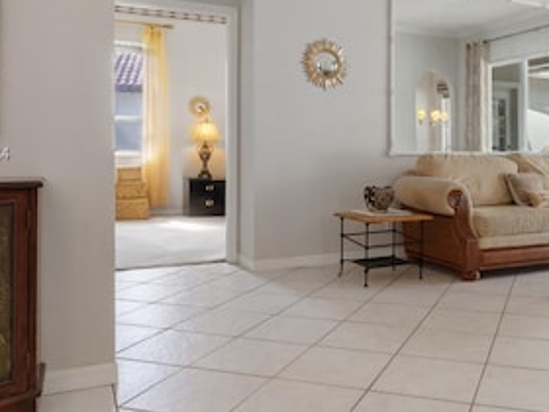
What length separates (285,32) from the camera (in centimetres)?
454

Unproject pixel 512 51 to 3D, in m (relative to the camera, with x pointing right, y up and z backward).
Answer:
(2.39, 1.54, -5.30)

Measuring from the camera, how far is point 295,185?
4.67 meters

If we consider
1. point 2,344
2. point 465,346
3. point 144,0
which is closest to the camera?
point 2,344

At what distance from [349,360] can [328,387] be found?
31cm

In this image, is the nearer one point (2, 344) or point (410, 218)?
point (2, 344)

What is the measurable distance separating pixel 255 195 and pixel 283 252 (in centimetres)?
52

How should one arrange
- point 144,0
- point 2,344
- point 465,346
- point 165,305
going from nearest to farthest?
point 2,344
point 465,346
point 165,305
point 144,0

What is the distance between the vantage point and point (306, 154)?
4685 millimetres

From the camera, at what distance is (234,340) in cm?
301

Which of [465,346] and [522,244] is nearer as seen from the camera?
[465,346]

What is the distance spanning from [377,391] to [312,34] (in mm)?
3167

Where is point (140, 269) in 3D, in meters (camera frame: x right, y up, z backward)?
(-1.02, -0.49, -4.93)

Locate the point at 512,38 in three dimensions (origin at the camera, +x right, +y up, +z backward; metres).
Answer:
(2.39, 1.68, -5.29)

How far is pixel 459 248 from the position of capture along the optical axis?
13.2 feet

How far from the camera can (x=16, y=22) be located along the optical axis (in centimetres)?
239

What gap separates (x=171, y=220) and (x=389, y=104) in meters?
4.35

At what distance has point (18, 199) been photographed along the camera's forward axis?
2.17 m

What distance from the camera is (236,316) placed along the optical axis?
3429 mm

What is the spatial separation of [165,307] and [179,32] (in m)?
6.27

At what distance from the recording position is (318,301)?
3660mm

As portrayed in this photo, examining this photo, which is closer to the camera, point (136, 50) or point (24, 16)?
point (24, 16)

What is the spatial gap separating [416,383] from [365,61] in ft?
10.3
